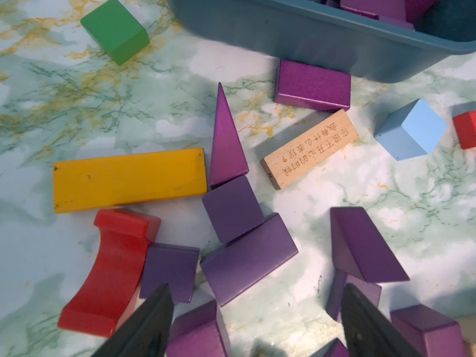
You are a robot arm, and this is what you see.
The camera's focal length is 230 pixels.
Is the light-blue cube at [411, 129] to the right or left of the gripper in the image? -> right
Quick check: if the gripper pushes 12 cm straight ahead, do the fingertips stop short of the yellow bar? -> Nope.
where is the light-blue cube at [411, 129] relative to the yellow bar at [129, 179] in camera left/right, up/down, forward/back terms? Use centimetres. Count left and up and forward as positive. -> (-19.6, +3.3, +2.3)
Toward the red arch: must the light-blue cube at [411, 129] shift left or right in the frame? -> left
If the robot picked up the red arch and carried it over to the light-blue cube at [411, 129], would it move up or down in the image? -> up
would the gripper's fingertips end up beyond the red arch after going 2 cm forward? -> Nope.
